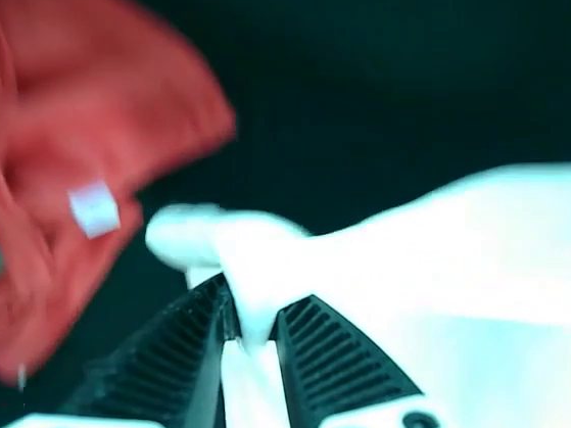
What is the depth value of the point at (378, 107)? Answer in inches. About 9.3 inches
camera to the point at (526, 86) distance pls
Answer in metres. About 0.222 metres
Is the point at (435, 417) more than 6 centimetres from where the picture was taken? Yes
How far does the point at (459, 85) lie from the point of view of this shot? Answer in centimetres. About 22.6 centimetres
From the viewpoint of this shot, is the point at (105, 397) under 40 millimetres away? No
